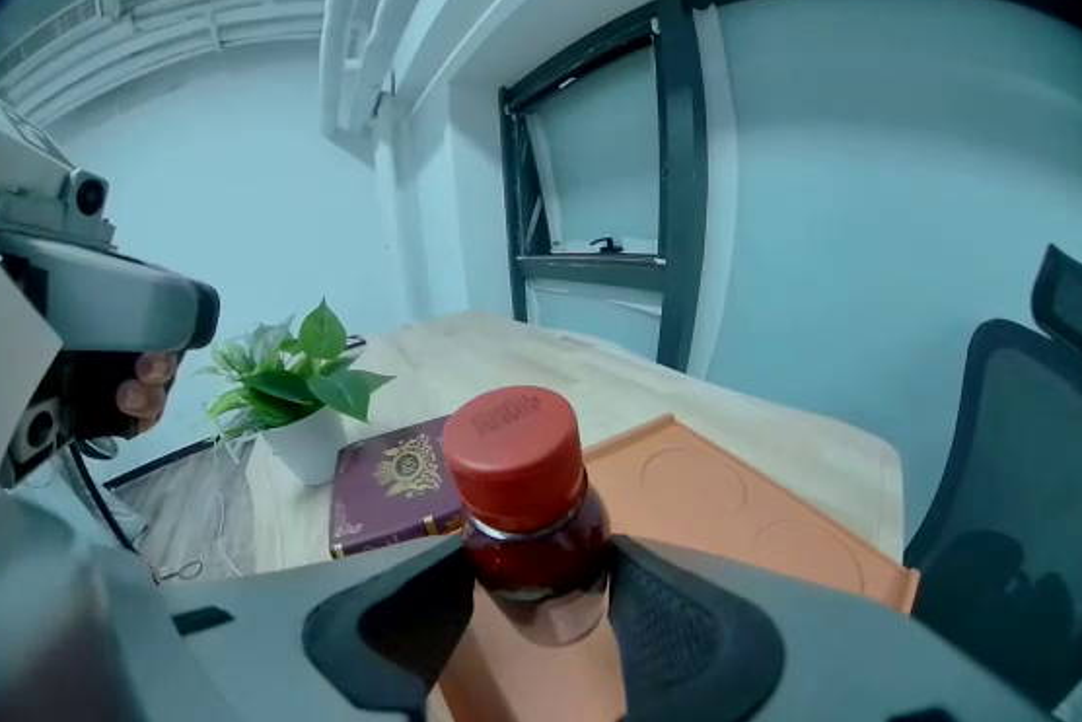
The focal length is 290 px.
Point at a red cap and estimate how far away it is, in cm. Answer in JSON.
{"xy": [512, 442], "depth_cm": 7.3}
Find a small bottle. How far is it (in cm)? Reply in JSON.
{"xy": [534, 518], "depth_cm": 7.4}
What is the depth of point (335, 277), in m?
1.71
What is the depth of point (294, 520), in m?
0.26
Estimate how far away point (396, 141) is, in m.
1.35
